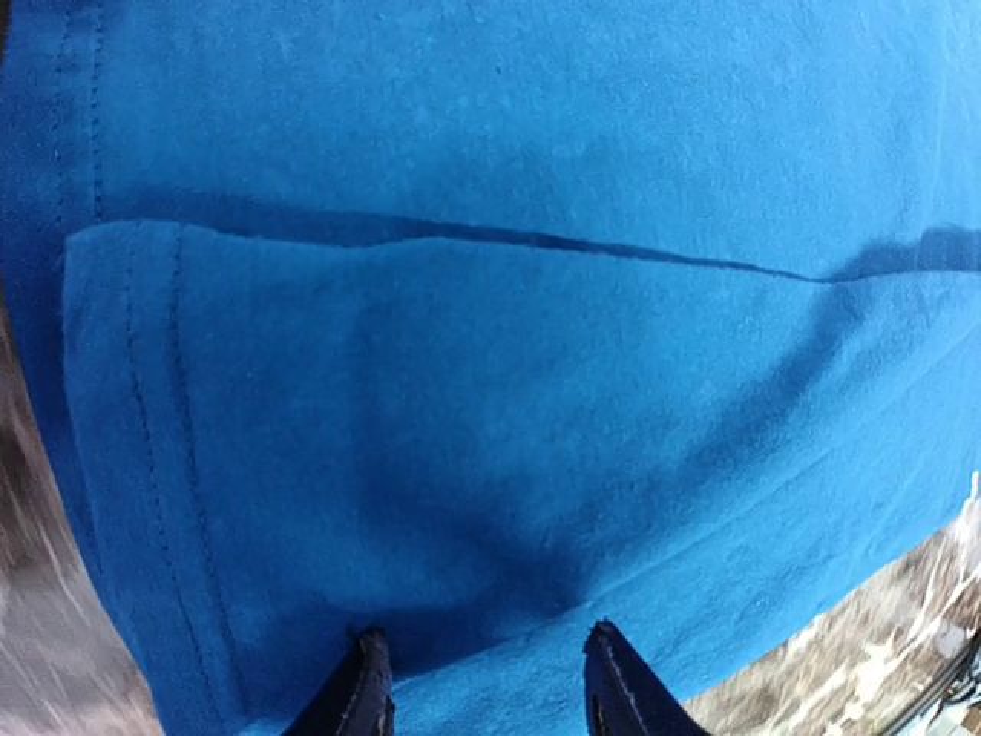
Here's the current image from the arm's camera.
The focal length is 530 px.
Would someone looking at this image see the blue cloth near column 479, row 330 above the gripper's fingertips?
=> yes
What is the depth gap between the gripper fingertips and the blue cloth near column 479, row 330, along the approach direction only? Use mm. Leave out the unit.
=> 14
